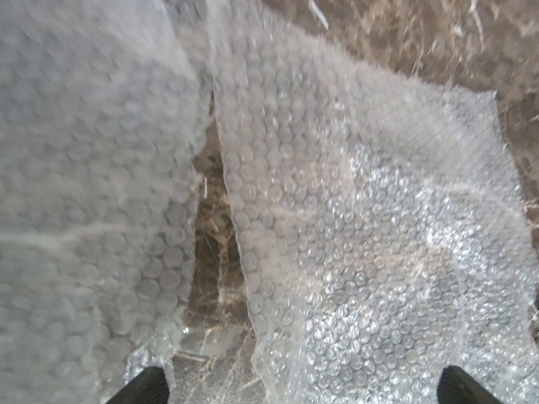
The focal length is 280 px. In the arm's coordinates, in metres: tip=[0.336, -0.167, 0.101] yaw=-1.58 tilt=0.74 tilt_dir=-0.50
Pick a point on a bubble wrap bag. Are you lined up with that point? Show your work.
Bubble wrap bag: at (390, 266)
Where the gripper would land if it went straight down: (246, 334)
Offset right in the image ≈ 0.116 m
Offset up in the image ≈ 0.040 m
Image right, in the arm's axes = (cos(yaw), sin(yaw)) = (cos(-1.58), sin(-1.58)) = (-0.009, -1.000)
Image up, in the arm's axes = (-sin(yaw), cos(yaw)) = (1.000, -0.009)
Move = offset right × image right + offset up × image up = 0.116 × (-0.009, -1.000) + 0.040 × (1.000, -0.009) = (0.039, -0.116) m
Target = tip + move = (0.336, -0.167) + (0.039, -0.116) = (0.375, -0.283) m
Distance to move = √(0.039² + (-0.116)²) = 0.122 m
Lined up (within 0.02 m)? 0.122 ≥ 0.02, so no
